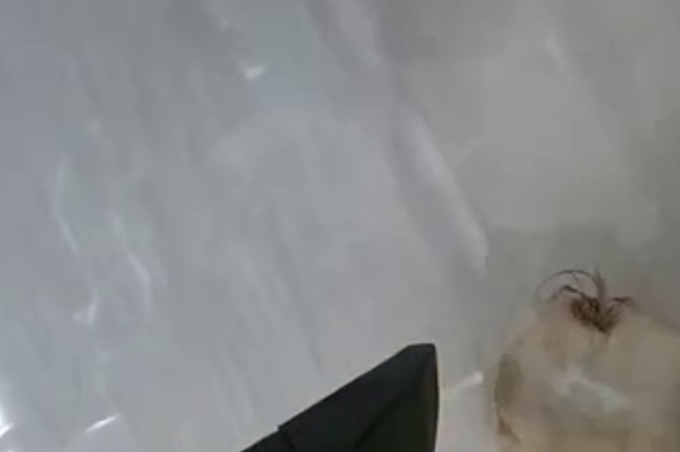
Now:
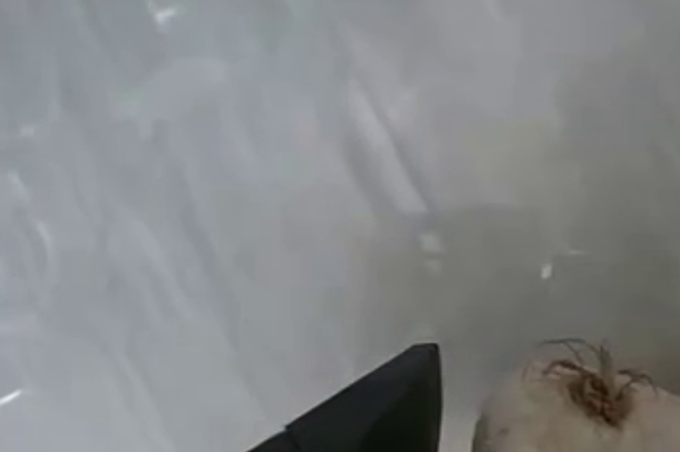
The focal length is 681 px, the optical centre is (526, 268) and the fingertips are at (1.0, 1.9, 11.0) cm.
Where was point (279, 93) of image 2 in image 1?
[351, 138]
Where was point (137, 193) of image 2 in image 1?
[227, 227]
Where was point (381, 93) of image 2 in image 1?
[445, 137]
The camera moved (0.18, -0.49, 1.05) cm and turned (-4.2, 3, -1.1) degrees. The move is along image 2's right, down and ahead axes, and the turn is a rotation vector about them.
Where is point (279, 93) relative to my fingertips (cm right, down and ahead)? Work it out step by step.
In image 1: (351, 138)
Lens distortion: small
With the camera's turn undone = (351, 138) rotated by (4.2, -3, 1.1) degrees = (312, 79)
Shift in x = 312 - 279 = 33 px
Pixels from centre = 312 - 526 = -214 px
Depth = (focal length * move right - pixels from centre * move ahead) / shift = (681 * 0.18 - (-214) * 1.05) / 33 = (122.58 - (-224.7)) / 33 = 347.28 / 33 = 10.5 cm
Right of the camera = (x - centre x) * depth / focal length = (279 - 526) * 10.5 / 681 = -3.8 cm
Down from the camera = (y - centre y) * depth / focal length = (93 - 268) * 10.5 / 681 = -2.7 cm
Offset = (right, down, depth) - fingertips = (-3.8, -2.7, 10.5) - (1.0, 1.9, 11.0) = (-4.8, -4.6, -0.5) cm
If I closed now, would that point be between the fingertips? no
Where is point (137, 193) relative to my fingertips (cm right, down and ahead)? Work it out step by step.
In image 1: (227, 227)
Lens distortion: small
With the camera's turn undone = (227, 227) rotated by (4.2, -3, 1.1) degrees = (182, 169)
Shift in x = 182 - 137 = 45 px
Pixels from centre = 182 - 526 = -344 px
Depth = (focal length * move right - pixels from centre * move ahead) / shift = (681 * 0.18 - (-344) * 1.05) / 45 = (122.58 - (-361.2)) / 45 = 483.78 / 45 = 10.8 cm
Right of the camera = (x - centre x) * depth / focal length = (137 - 526) * 10.8 / 681 = -6.2 cm
Down from the camera = (y - centre y) * depth / focal length = (193 - 268) * 10.8 / 681 = -1.2 cm
Offset = (right, down, depth) - fingertips = (-6.2, -1.2, 10.8) - (1.0, 1.9, 11.0) = (-7.2, -3.1, -0.2) cm
If I closed now, would that point be between the fingertips? no
